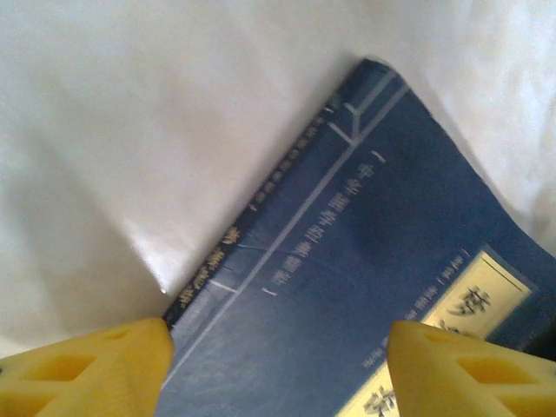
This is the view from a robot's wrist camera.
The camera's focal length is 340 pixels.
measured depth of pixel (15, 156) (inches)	2.7
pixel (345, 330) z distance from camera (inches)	4.4
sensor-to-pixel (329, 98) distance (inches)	3.4
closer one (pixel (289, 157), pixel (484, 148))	pixel (289, 157)
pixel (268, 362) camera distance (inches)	4.2
